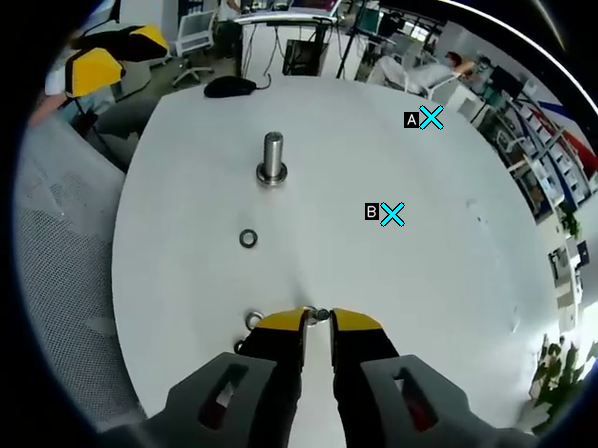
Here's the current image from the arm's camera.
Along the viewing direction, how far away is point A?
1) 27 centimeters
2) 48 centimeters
2

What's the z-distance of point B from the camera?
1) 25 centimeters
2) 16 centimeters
1

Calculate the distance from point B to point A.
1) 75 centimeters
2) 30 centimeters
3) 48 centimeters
3

